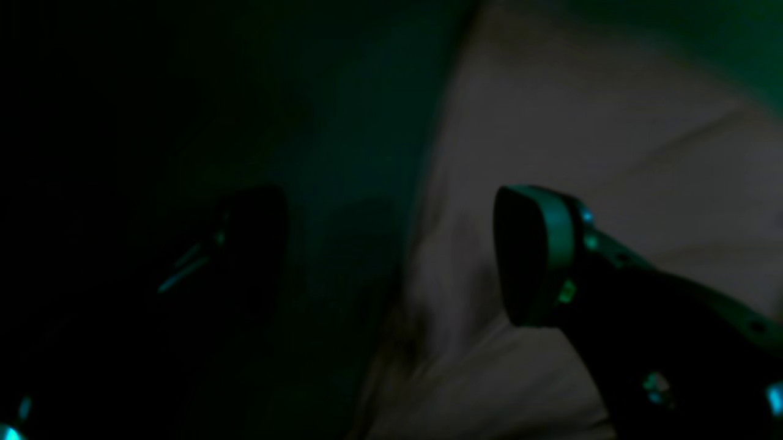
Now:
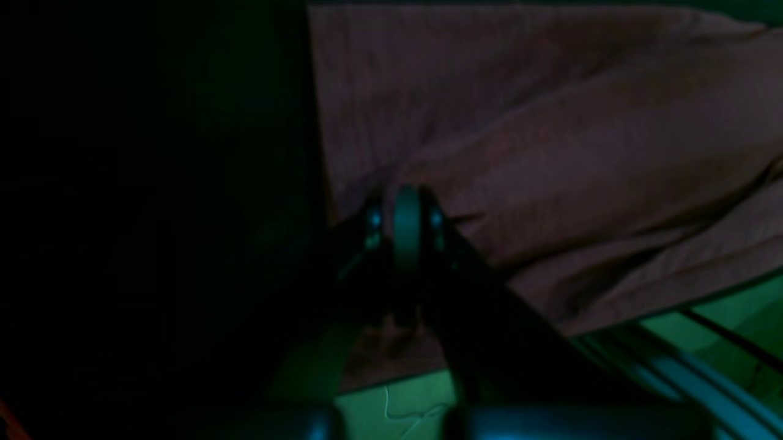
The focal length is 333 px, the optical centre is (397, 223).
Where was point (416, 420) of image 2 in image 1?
out of view
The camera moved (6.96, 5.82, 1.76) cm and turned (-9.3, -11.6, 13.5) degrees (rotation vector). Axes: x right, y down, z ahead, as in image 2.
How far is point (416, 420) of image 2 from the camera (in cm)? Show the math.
Same point in image 1: out of view, so can't triangulate
Estimated depth ≈ 120.2 cm
